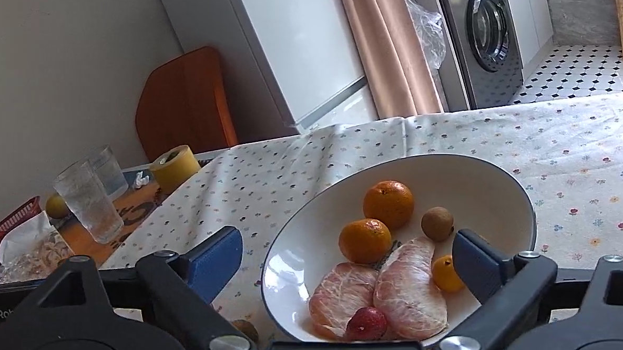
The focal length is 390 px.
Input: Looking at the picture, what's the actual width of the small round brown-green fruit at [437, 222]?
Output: 0.025m
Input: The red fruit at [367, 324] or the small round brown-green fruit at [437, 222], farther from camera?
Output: The small round brown-green fruit
